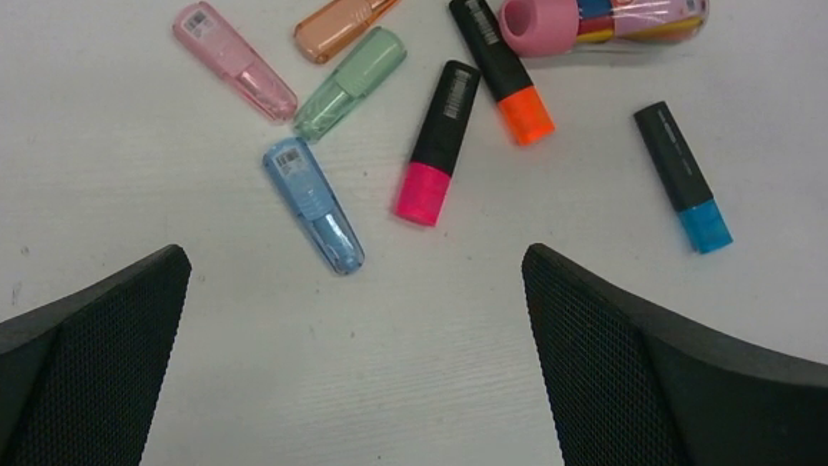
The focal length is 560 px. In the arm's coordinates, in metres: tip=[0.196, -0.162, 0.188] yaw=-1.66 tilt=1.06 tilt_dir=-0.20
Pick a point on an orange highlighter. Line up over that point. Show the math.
Orange highlighter: pixel (346, 16)
Spot straight below the gripper: (301, 301)
Error right in the picture ~ 0.020 m
Error up in the picture ~ 0.167 m
Picture right, in the arm's axes = (cos(yaw), sin(yaw)) = (cos(-1.66), sin(-1.66)) = (-0.089, -0.996)
Picture up, in the arm's axes = (-sin(yaw), cos(yaw)) = (0.996, -0.089)
Move = error right * picture right + error up * picture up = 0.020 * (-0.089, -0.996) + 0.167 * (0.996, -0.089) = (0.165, -0.035) m
Goal = tip + move = (0.196, -0.162) + (0.165, -0.035) = (0.361, -0.197) m
Distance to move = sqrt(0.165**2 + (-0.035)**2) = 0.169 m
Lined up already (within 0.02 m)? 0.169 >= 0.02, so no
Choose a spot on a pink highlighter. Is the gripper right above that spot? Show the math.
Pink highlighter: pixel (209, 37)
Spot straight below the gripper: (301, 301)
Error right in the picture ~ -0.058 m
Error up in the picture ~ 0.146 m
Picture right, in the arm's axes = (cos(yaw), sin(yaw)) = (cos(-1.66), sin(-1.66)) = (-0.089, -0.996)
Picture up, in the arm's axes = (-sin(yaw), cos(yaw)) = (0.996, -0.089)
Move = error right * picture right + error up * picture up = -0.058 * (-0.089, -0.996) + 0.146 * (0.996, -0.089) = (0.151, 0.045) m
Goal = tip + move = (0.196, -0.162) + (0.151, 0.045) = (0.347, -0.117) m
Distance to move = sqrt(0.151**2 + 0.045**2) = 0.158 m
Lined up (within 0.02 m)? 0.158 >= 0.02, so no
